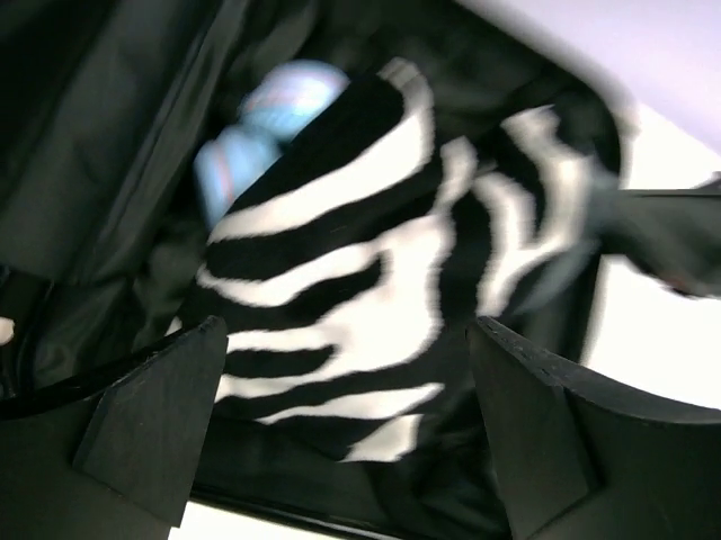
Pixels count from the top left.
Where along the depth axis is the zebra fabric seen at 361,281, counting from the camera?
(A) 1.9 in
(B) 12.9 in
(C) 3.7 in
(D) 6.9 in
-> (B) 12.9 in
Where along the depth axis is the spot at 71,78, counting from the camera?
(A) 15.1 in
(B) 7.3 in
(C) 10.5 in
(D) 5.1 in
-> (C) 10.5 in
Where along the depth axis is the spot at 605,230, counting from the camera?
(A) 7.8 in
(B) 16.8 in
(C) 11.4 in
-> (C) 11.4 in
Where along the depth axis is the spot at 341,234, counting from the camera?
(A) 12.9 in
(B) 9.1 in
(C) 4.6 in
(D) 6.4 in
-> (A) 12.9 in
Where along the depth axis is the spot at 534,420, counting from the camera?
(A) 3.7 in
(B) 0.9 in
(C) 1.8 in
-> (A) 3.7 in
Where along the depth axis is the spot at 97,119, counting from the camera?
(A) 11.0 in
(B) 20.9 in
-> (A) 11.0 in
